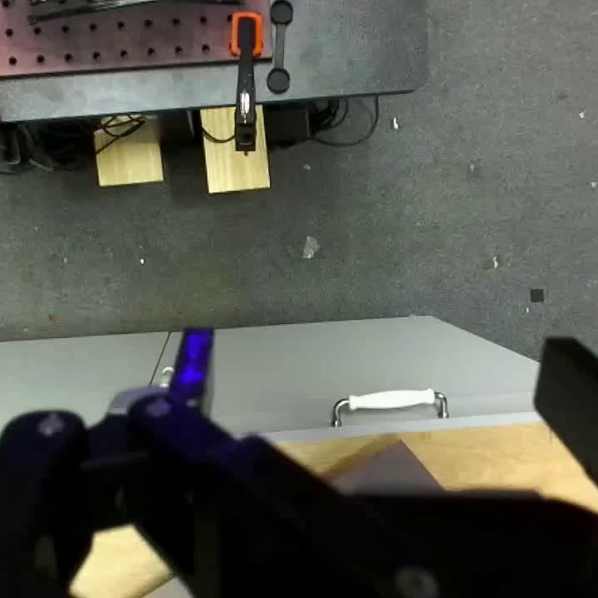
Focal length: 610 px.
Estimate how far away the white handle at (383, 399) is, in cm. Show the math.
Real size ≈ 10.3 cm
Opposite edges: (348, 402), (436, 396)
Size in the image = √((436 - 348)² + (402 - 396)²) = 88 px
Distance = focal length × real size / size in the image = 610 × 10.3 / 88 = 71.4 cm
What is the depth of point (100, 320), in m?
1.630
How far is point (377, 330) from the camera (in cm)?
138.3
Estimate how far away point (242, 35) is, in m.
0.636
